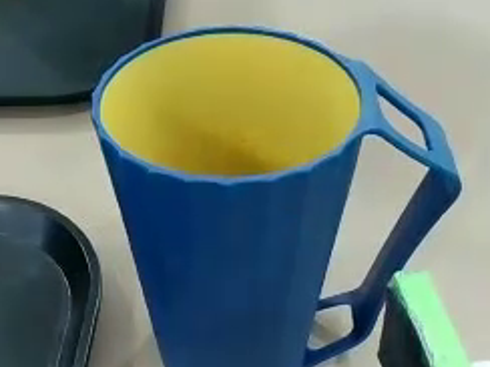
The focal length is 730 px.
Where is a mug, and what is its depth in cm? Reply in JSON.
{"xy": [231, 131], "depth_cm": 25.3}
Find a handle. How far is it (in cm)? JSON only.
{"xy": [436, 195], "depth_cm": 21.1}
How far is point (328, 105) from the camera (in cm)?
22.5
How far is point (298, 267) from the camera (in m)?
0.20
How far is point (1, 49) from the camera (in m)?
0.46
